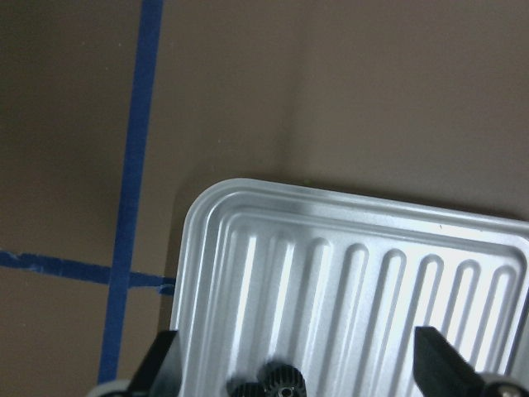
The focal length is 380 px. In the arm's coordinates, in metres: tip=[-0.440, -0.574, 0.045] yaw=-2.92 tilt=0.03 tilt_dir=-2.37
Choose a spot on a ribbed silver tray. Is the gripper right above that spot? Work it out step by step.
Ribbed silver tray: at (315, 280)
Going straight down, the gripper lands at: (286, 297)
Gap right in the picture ≈ 0.015 m
Gap up in the picture ≈ 0.009 m
Picture right, in the arm's axes = (cos(yaw), sin(yaw)) = (cos(-2.92), sin(-2.92)) = (-0.976, -0.220)
Picture up, in the arm's axes = (-sin(yaw), cos(yaw)) = (0.220, -0.976)
Move = gap right × picture right + gap up × picture up = 0.015 × (-0.976, -0.220) + 0.009 × (0.220, -0.976) = (-0.013, -0.012) m
New position = tip + move = (-0.440, -0.574) + (-0.013, -0.012) = (-0.453, -0.586) m
Length of the move = √((-0.013)² + (-0.012)²) = 0.018 m
Lined up (within 0.02 m)? 0.018 < 0.02, so yes
